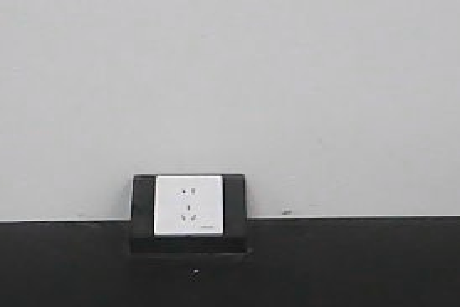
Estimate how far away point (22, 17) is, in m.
0.986
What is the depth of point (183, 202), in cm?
104.3
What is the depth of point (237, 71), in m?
1.030
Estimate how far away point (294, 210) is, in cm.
110.9
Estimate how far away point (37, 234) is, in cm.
107.6
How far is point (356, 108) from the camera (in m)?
1.051
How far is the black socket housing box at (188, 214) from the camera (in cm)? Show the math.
True size: about 14.8 cm
Endpoints: (130, 214), (245, 214)
Apparent size = 245 - 130 = 115 px
Focal length: about 830 px
Distance = focal length * true size / apparent size = 830 * 14.8 / 115 = 106.8 cm
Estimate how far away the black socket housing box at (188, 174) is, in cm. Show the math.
True size: about 14.5 cm
Endpoints: (133, 175), (244, 173)
Apparent size = sqrt((244 - 133)^2 + (175 - 173)^2) = 111 px
Distance = focal length * true size / apparent size = 830 * 14.5 / 111 = 108.4 cm
